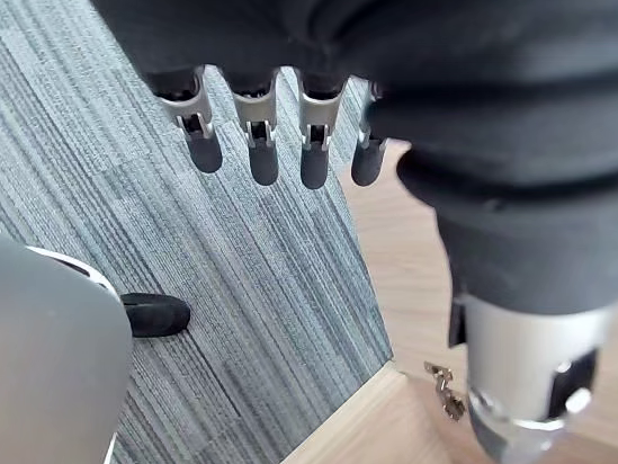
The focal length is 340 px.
Q: I need to know which is nearer the camera, the spot at column 572, row 320 or the spot at column 322, row 321.
A: the spot at column 572, row 320
Q: How far away does the spot at column 70, row 197 sit from the point where this was shot? (in inches)
A: 20.6 inches
Q: depth from camera for the spot at column 143, row 398
(in inches)
A: 21.0 inches
Q: Camera distance of the spot at column 224, row 128? (in inches)
A: 25.8 inches
Q: The spot at column 15, row 213 vs the spot at column 484, row 387: how much deeper into the scene is the first? (in inches)
A: 16.7 inches
Q: Please compute the straight-line distance between the spot at column 484, row 387 and the spot at column 224, row 128. (in inches)
A: 26.0 inches
